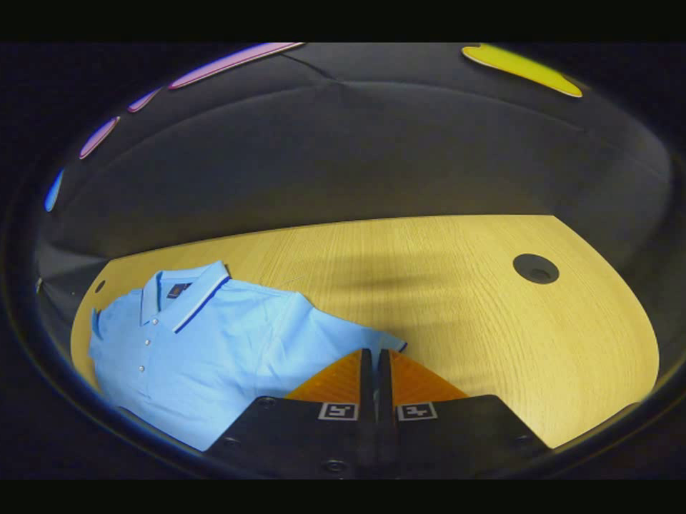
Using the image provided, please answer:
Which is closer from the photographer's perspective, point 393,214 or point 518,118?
point 518,118

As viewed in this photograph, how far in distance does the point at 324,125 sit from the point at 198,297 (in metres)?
0.280

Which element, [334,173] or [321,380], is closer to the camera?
[321,380]

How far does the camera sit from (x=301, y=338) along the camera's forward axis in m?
0.191

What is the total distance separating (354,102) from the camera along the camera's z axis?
0.200 metres

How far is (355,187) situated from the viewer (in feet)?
1.002

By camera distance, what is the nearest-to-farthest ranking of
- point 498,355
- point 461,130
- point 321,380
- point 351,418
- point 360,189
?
point 351,418
point 321,380
point 498,355
point 461,130
point 360,189

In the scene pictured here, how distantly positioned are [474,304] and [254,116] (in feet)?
1.154

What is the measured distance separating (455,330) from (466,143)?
26.0 centimetres

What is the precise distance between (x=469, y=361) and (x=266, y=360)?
17.6cm

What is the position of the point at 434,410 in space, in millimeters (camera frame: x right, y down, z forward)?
(32, 65, 61)

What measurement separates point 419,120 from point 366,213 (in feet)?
0.591

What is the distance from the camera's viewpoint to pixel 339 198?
1.063 ft

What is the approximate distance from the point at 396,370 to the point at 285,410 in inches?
2.60

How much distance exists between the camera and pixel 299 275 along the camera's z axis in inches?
11.25

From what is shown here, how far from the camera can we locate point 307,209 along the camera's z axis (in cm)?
34.3

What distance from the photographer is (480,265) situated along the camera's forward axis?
0.244 meters

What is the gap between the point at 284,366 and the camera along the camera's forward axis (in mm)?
167

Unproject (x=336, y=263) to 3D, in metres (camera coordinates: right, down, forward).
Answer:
(-0.008, 0.009, 0.291)

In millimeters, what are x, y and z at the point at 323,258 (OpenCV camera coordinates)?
(-26, 3, 303)

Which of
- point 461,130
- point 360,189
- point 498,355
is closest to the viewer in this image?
point 498,355

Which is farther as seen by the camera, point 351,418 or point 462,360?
point 462,360

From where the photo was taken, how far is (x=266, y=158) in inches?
10.28
